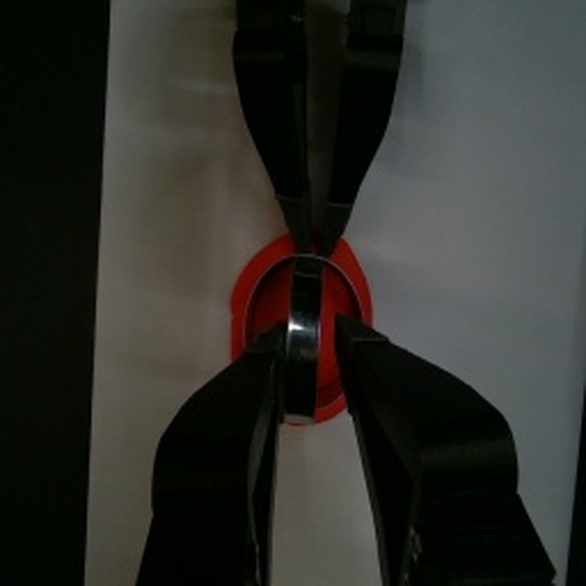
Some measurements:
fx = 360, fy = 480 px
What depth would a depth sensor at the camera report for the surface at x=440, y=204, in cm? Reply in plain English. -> It's roughly 20.0 centimetres from the lens.
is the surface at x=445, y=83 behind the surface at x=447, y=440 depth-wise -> yes
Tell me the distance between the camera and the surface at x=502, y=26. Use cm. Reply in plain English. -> The surface at x=502, y=26 sits about 19.4 centimetres away.
